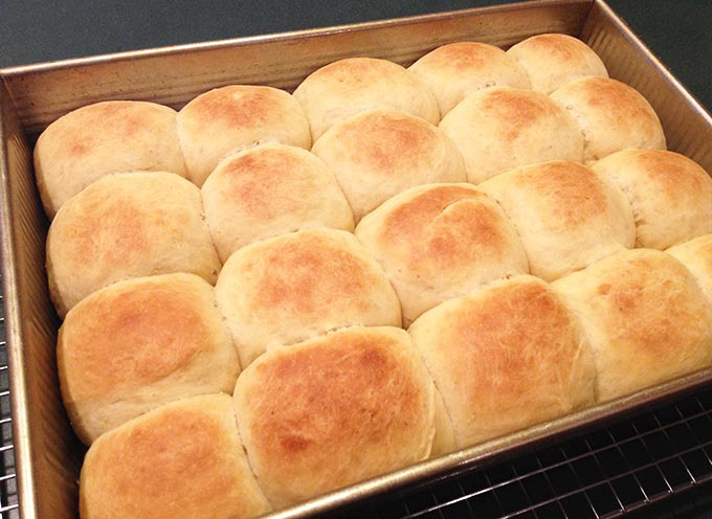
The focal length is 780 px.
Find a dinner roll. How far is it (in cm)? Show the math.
Location: (335, 412)
Opposite edges: (245, 446), (429, 377)
Size in the image = sqrt((429 - 245)^2 + (446 - 377)^2) = 197 px
True size ≈ 6.2 cm
Distance = focal length * true size / size in the image = 780 * 6.2 / 197 = 24.5 cm
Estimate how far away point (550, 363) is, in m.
0.26
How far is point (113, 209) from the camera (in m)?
0.28
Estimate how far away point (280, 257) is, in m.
0.28
